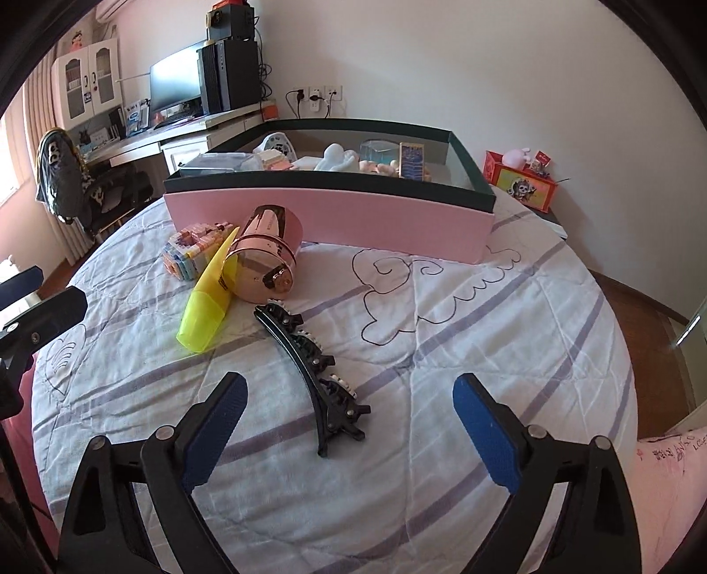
[request] Compute the depth difference, the soft bed at (485, 335) minus the point at (422, 465). In millimeters, please. Just the number.
[reply] 47
[request] What distance separates the thin hair clip at (314, 366) from the camera, in millimeters? Just the number.
[reply] 129
[request] Which sits further from the lens, the rose-gold canister at (265, 256) or the point at (138, 165)?
[reply] point at (138, 165)
[request] Which is nearer to us in this shot, the point at (387, 198) or the point at (399, 254)?
[reply] point at (387, 198)
[request] Quick one: depth of the point at (221, 400), in millimeters? Just the number.
[reply] 84
